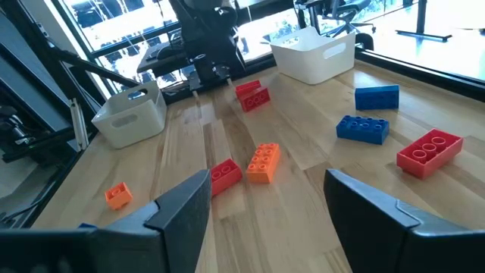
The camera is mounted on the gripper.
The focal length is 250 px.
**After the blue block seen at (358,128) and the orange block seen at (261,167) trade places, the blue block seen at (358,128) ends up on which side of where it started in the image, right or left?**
Left

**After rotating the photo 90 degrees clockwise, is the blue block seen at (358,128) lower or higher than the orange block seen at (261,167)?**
Lower

